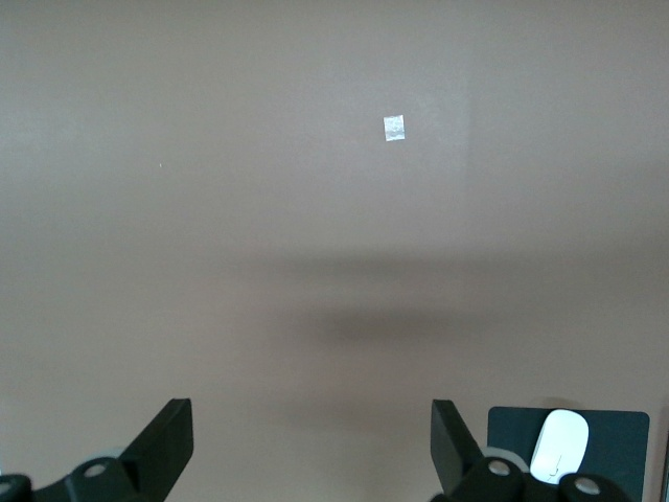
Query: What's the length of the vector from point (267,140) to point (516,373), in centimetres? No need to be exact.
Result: 46 centimeters
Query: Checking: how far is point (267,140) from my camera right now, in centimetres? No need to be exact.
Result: 54 centimeters
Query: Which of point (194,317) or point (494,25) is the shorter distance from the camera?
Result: point (494,25)
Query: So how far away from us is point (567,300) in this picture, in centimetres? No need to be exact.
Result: 52 centimeters
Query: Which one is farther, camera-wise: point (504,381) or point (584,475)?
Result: point (504,381)
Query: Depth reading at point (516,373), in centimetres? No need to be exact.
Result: 55 centimeters
